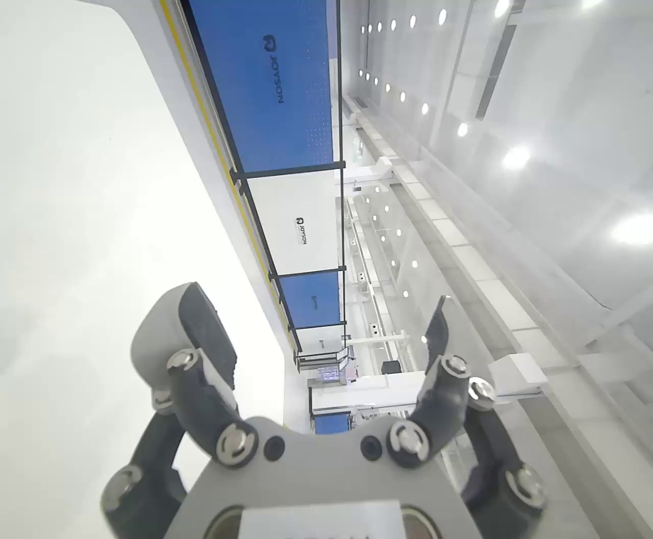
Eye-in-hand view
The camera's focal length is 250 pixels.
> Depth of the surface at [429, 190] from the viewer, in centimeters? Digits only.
504.7
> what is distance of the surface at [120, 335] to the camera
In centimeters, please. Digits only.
23.5
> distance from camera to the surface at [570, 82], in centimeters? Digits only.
243.4
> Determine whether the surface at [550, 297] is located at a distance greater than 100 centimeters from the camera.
Yes.
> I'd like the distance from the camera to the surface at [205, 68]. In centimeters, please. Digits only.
167.4
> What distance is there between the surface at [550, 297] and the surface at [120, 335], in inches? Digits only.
172.3
